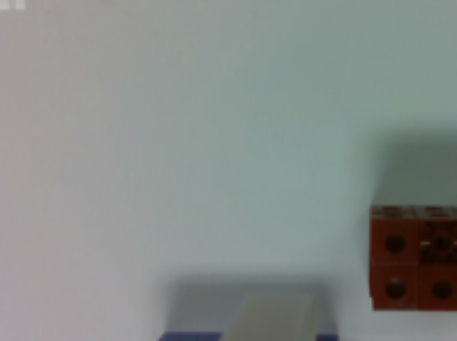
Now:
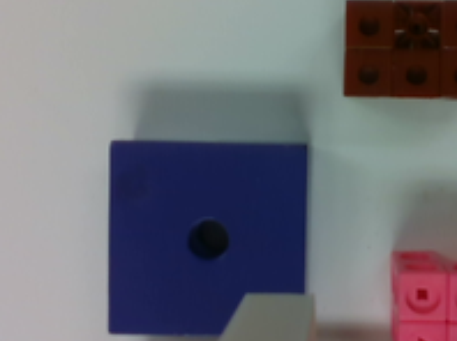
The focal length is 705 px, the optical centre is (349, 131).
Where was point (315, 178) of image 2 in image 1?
out of view
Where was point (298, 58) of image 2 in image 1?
[324, 251]
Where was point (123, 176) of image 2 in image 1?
out of view
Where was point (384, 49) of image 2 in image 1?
[410, 265]
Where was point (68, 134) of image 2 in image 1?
[101, 330]
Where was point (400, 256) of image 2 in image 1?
out of view
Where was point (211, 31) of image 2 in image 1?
[239, 227]
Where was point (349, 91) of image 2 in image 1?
[377, 305]
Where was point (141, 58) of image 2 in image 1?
[172, 255]
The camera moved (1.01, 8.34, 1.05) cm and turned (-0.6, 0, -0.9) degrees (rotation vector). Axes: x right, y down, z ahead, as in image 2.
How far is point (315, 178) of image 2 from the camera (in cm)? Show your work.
Same point in image 1: out of view, so can't triangulate
Depth by eye ≈ 31.5 cm
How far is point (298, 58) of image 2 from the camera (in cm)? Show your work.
Same point in image 1: (324, 251)
Lens distortion: small
With the camera's turn undone = (324, 251) rotated by (0.6, 0, 0.9) degrees = (322, 243)
Shift in y = 243 − 58 = 185 px
Pixels from centre = 243 − 131 = 112 px
Depth = (focal length × move down − pixels from centre × move ahead) / shift = (705 × 8.34 − 112 × 1.05) / 185 = (5879.7 − 117.6) / 185 = 5762.1 / 185 = 31.1 cm
